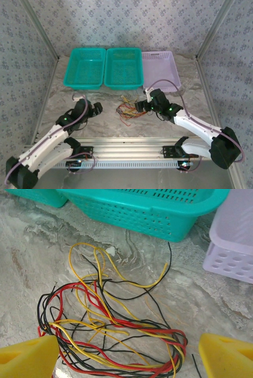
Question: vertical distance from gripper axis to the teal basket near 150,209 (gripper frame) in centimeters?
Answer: 7.4 cm up

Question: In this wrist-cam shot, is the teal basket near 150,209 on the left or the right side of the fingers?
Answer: right

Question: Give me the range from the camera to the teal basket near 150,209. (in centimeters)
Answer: 15.7 cm

